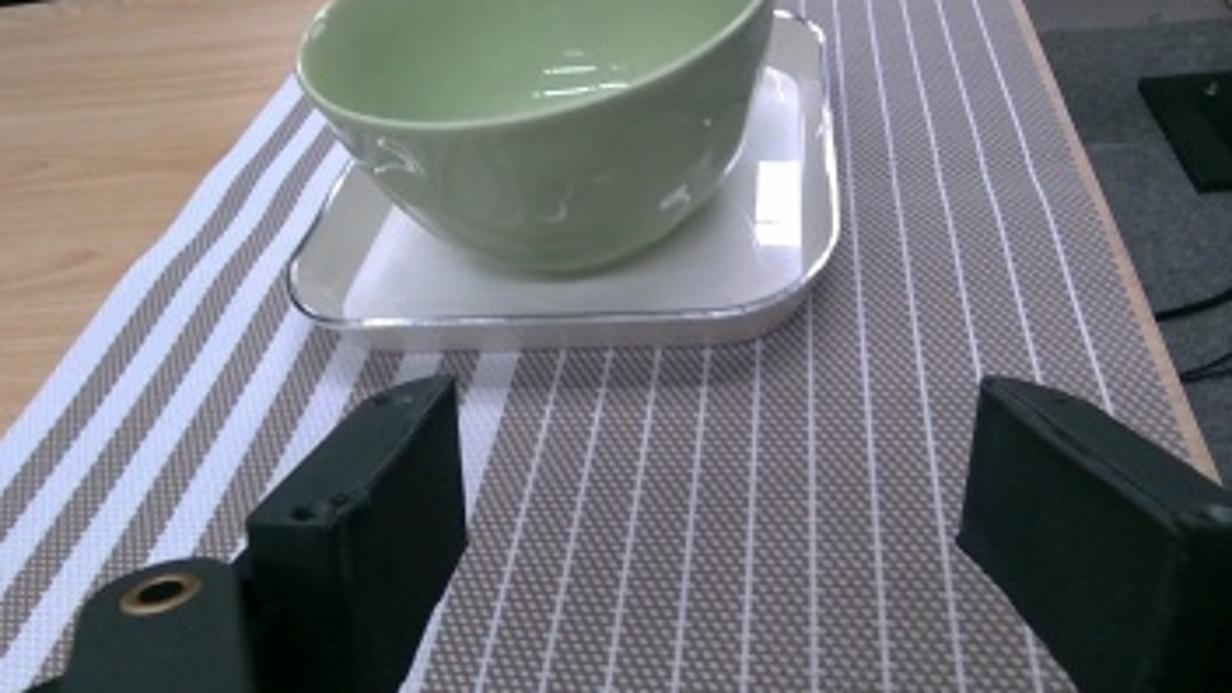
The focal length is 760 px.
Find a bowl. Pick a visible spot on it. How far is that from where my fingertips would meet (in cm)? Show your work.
Where the fingertips would meet: at (713, 421), depth ≈ 11.2 cm
Bowl: at (526, 85), depth ≈ 24.7 cm
Ahead = object depth − fingertip depth = 24.7 − 11.2 = 13.5 cm
Right of the fingertips ≈ -5.0 cm
Down from the fingertips ≈ -10.1 cm
Distance = √(ahead² + right² + down²) = √(13.5² + (-5.0)² + (-10.1)²) = 17.6 cm
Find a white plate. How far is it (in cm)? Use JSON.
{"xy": [390, 285], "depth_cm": 22.9}
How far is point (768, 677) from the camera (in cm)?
14.2
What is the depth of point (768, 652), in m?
0.145
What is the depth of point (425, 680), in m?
0.152
